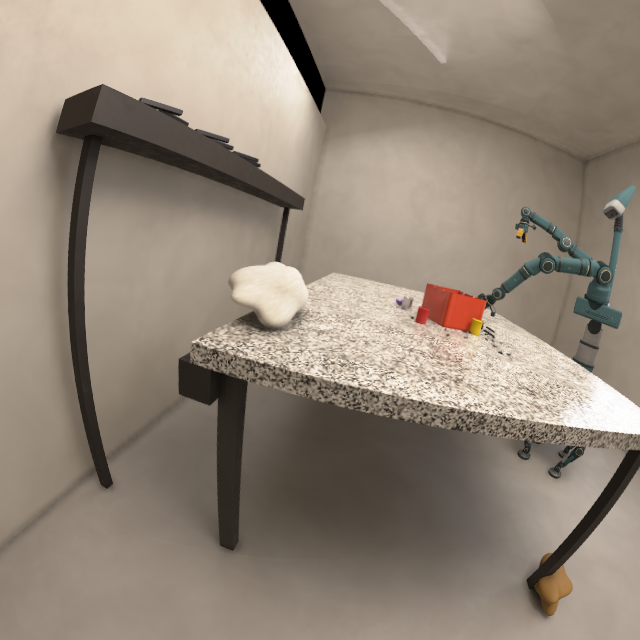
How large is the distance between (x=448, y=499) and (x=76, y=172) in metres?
1.91

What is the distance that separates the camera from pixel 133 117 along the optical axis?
1.854 ft

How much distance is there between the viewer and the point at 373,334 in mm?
856

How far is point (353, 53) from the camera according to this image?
2.14 meters

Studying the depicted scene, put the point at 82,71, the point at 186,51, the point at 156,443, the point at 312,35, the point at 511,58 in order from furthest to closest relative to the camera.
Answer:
the point at 312,35 > the point at 511,58 > the point at 156,443 > the point at 186,51 > the point at 82,71

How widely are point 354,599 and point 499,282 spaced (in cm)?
347.1

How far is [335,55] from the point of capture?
2225 millimetres

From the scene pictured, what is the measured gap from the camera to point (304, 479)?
1.21 meters

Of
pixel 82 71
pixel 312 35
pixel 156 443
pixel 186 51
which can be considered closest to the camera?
pixel 82 71

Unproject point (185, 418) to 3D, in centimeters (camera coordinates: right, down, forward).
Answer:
(-70.3, 51.5, 143.2)

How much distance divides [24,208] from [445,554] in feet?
5.79

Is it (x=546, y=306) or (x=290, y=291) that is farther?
(x=546, y=306)

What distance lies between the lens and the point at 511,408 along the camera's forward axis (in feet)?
1.67

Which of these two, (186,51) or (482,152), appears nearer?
(186,51)

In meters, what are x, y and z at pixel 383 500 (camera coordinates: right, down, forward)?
(0.274, 0.778, 1.137)

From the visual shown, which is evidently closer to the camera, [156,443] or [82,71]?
[82,71]

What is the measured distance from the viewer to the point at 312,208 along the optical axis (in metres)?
3.41

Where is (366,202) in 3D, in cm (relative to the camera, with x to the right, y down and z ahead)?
(53.0, -134.0, 327.6)

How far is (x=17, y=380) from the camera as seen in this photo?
55.8 cm

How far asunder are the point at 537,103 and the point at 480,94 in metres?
0.62

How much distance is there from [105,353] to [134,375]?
225mm

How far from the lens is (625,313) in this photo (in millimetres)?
1863

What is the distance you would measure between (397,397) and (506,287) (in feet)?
4.45
